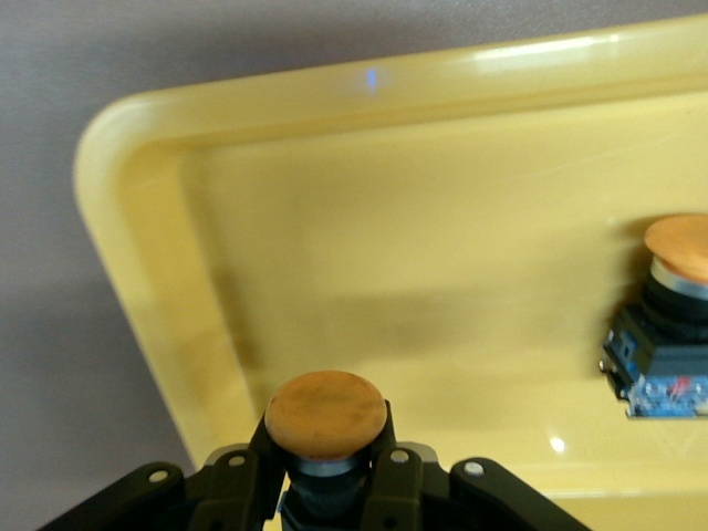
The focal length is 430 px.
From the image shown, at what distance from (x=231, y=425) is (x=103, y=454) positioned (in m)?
0.101

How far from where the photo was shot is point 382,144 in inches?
6.22

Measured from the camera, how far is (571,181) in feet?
0.526

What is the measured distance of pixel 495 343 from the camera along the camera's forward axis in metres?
0.197

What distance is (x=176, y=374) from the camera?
0.182 m

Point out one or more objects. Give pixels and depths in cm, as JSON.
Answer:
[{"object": "yellow tray", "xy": [332, 277], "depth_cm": 18.6}, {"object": "yellow-capped button", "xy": [325, 413], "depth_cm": 12.9}]

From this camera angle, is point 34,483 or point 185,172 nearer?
point 185,172

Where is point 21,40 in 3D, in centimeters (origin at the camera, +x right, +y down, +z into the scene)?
(-11.7, -7.9, 14.8)

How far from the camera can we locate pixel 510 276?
180 mm

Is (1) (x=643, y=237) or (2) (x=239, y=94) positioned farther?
(1) (x=643, y=237)

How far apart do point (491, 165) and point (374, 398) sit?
0.094 metres

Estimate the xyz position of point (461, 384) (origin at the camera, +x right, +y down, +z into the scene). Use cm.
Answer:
(5.2, 5.8, 21.0)

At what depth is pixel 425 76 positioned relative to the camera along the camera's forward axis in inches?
4.88

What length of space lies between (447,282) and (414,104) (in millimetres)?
81

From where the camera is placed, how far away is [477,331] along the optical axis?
0.638 ft

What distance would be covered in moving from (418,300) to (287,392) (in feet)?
0.249

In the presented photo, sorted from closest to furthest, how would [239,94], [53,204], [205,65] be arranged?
[239,94], [205,65], [53,204]

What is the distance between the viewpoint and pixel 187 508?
10.4 centimetres
